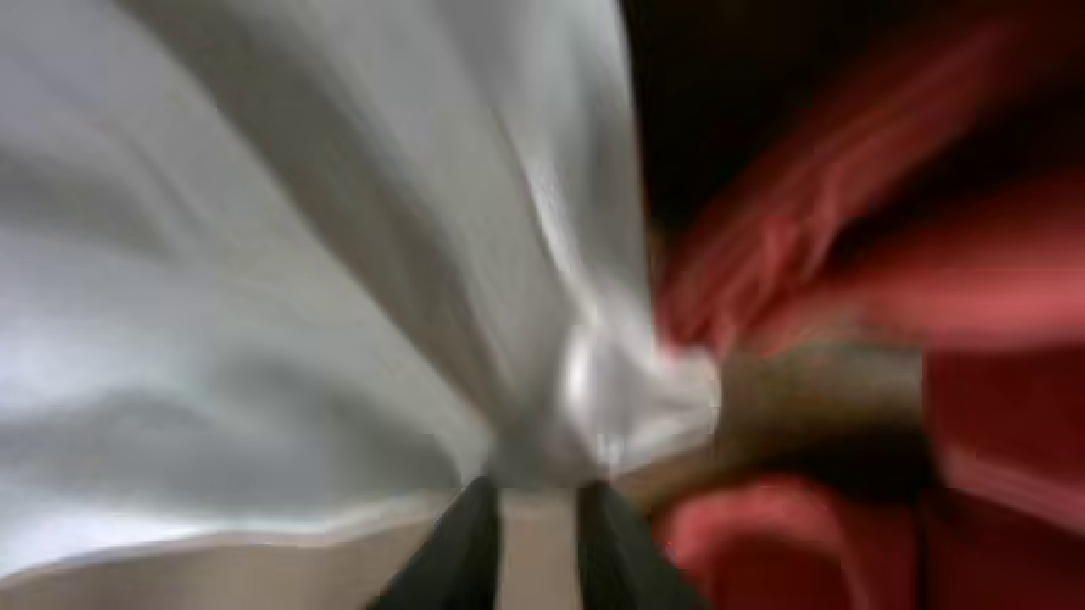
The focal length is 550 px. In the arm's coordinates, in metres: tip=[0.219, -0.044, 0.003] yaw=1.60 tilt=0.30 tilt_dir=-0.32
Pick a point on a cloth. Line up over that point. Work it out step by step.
Cloth: pixel (594, 399)
Where the gripper would land: (547, 414)
Gap right in the image ≈ 0.008 m
Gap up in the image ≈ 0.005 m
Image right, in the arm's axes = (cos(yaw), sin(yaw)) = (cos(1.60), sin(1.60)) = (-0.029, 1.000)
Image up, in the arm's axes = (-sin(yaw), cos(yaw)) = (-1.000, -0.029)
Move = gap right * image right + gap up * image up = 0.008 * (-0.029, 1.000) + 0.005 * (-1.000, -0.029) = (-0.005, 0.008) m
New position = tip + move = (0.219, -0.044) + (-0.005, 0.008) = (0.214, -0.036) m
Distance to move = sqrt((-0.005)^2 + 0.008^2) = 0.009 m
Lined up before moving (within 0.02 m)? 0.009 < 0.02, so yes
